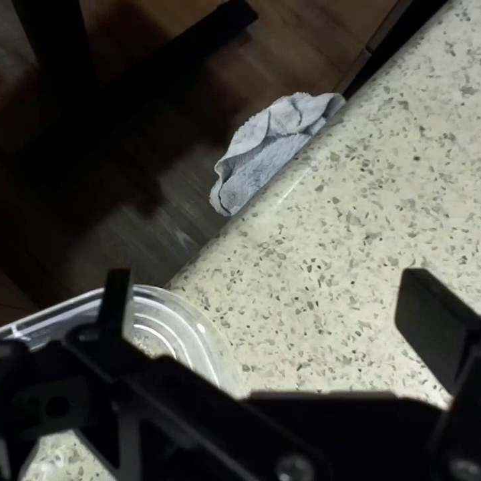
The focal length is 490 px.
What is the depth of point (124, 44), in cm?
118.6
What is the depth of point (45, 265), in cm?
108.9
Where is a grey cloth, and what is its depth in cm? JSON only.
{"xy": [276, 132], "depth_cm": 38.3}
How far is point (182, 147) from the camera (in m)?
1.171
